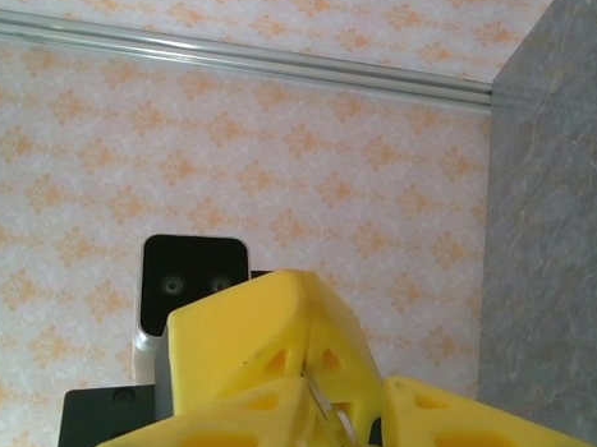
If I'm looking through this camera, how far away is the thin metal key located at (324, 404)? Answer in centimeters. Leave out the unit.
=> 10.8
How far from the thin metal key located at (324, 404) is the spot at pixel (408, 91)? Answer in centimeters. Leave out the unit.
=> 73.8
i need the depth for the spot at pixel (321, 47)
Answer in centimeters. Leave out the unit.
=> 76.2
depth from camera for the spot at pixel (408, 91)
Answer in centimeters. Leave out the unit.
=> 78.1
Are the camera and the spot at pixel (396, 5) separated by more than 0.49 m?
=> yes
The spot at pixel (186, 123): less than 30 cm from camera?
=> no
